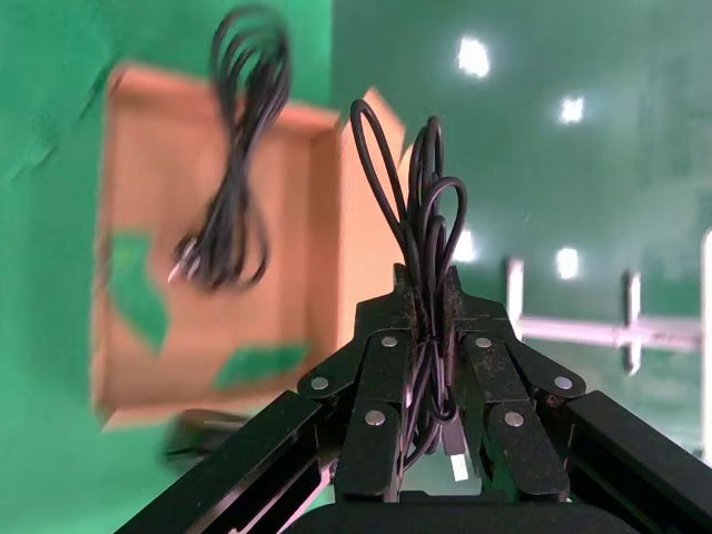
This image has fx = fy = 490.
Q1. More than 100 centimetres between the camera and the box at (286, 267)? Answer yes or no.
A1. No.

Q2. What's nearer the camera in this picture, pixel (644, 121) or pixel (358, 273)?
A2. Of pixel (644, 121) and pixel (358, 273), nearest the camera position is pixel (358, 273).

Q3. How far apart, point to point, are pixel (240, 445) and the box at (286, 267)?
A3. A straight line from pixel (240, 445) to the box at (286, 267) would be 38.1 centimetres long.

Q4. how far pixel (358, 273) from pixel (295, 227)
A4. The distance separating pixel (358, 273) and pixel (295, 227) is roughly 7.5 centimetres.

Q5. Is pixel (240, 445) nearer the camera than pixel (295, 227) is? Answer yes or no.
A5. Yes.

